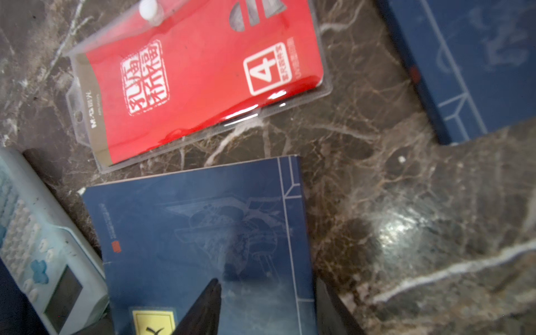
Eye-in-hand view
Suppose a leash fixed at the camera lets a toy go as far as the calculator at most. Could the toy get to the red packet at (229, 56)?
yes
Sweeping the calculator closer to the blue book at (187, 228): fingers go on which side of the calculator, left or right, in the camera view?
left
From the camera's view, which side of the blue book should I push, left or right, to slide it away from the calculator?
left
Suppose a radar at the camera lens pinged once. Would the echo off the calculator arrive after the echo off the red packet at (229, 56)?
yes
